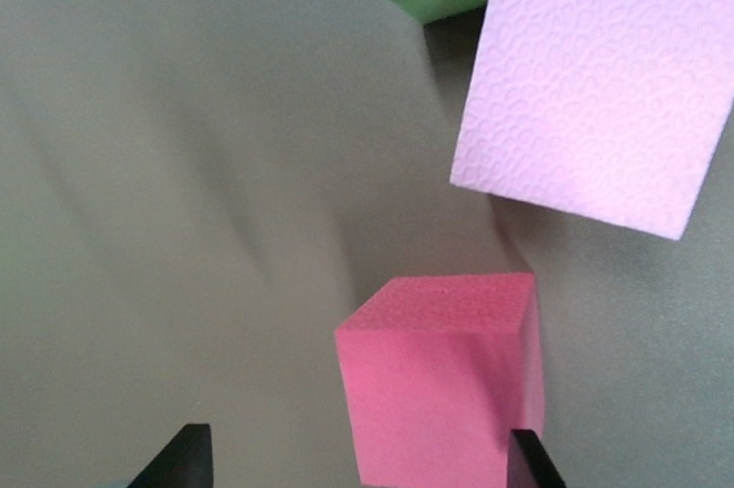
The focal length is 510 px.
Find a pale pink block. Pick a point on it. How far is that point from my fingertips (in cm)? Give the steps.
Where the fingertips would meet: at (360, 453), depth ≈ 16.4 cm
Pale pink block: at (615, 53), depth ≈ 11.7 cm
Ahead = object depth − fingertip depth = 11.7 − 16.4 = -4.7 cm
Right of the fingertips ≈ 6.2 cm
Down from the fingertips ≈ -11.1 cm
Straight-line distance = √(ahead² + right² + down²) = √((-4.7)² + 6.2² + (-11.1)²) = 13.6 cm
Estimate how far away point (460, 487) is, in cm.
16.5
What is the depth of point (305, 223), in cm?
22.6
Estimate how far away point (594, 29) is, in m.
0.117
